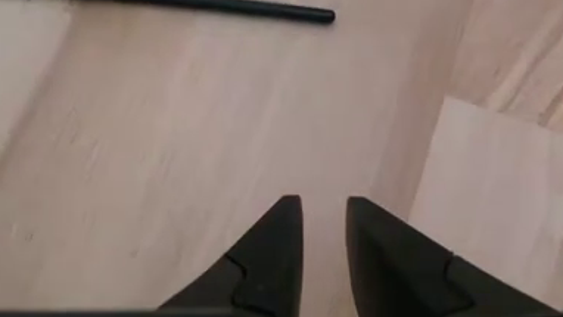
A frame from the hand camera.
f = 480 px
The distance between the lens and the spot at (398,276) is 7 centimeters.
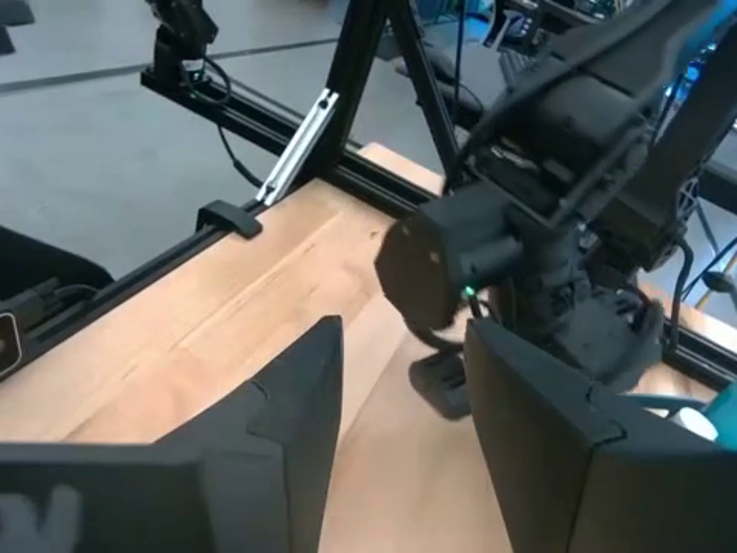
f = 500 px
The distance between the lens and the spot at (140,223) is 168 centimeters.
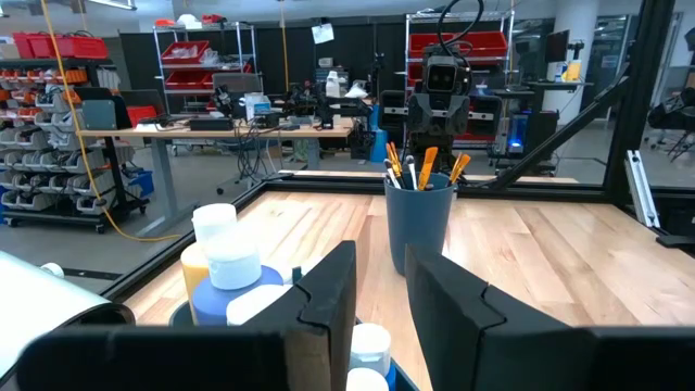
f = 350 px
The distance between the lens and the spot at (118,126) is 245 centimeters.
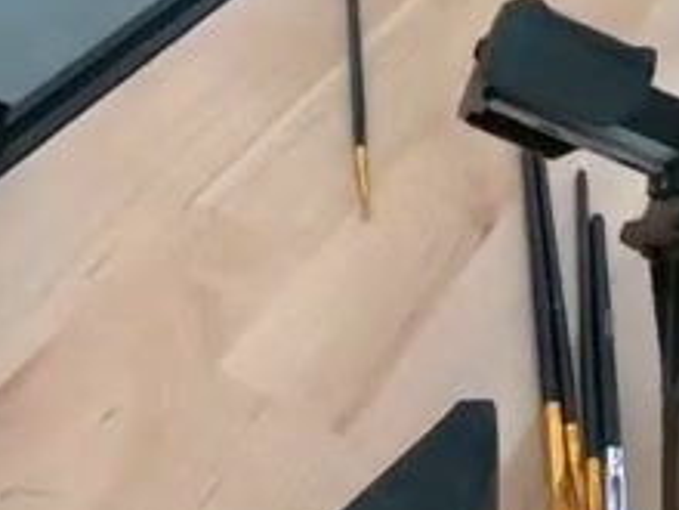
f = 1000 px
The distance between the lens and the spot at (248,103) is 39 centimeters.
